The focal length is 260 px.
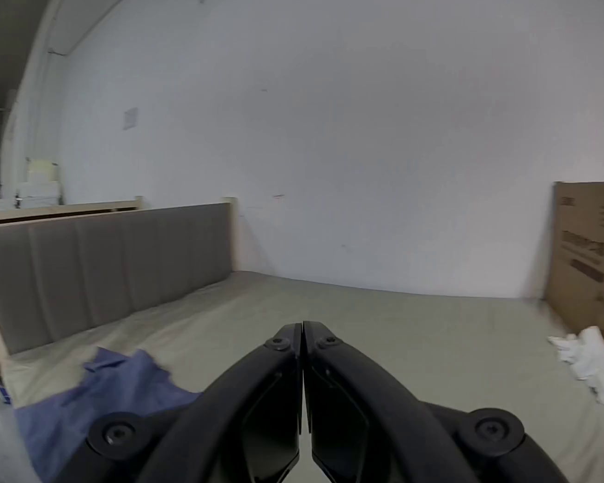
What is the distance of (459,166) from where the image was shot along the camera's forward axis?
0.892m

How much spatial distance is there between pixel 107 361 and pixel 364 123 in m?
1.217

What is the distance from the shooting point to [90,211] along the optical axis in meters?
1.263

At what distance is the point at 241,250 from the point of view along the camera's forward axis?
139.9cm

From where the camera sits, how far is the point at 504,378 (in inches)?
17.85

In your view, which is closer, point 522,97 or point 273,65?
point 522,97

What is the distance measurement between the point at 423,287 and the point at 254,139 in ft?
3.502

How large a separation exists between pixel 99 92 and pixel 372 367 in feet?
10.633

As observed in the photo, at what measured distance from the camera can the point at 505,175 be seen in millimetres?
815

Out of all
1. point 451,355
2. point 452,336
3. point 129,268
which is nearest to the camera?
point 451,355

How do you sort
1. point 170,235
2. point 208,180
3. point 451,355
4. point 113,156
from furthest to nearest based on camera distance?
1. point 113,156
2. point 208,180
3. point 170,235
4. point 451,355

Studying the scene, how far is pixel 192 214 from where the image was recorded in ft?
3.448

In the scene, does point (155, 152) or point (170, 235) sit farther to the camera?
point (155, 152)

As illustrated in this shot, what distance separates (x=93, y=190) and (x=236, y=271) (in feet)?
6.817

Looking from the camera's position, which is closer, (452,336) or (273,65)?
(452,336)

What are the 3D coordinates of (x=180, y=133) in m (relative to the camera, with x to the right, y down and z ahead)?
(-0.780, -0.665, 1.454)

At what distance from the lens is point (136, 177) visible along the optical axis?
5.666 ft

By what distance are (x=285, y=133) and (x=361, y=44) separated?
1.838 ft

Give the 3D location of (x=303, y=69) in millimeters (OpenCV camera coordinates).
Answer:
(4, -812, 1066)

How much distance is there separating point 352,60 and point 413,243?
2.790ft

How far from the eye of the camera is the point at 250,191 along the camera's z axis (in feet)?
4.286

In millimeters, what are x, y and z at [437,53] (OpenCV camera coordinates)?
(578, -777, 814)

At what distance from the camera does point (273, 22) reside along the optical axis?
1069 millimetres
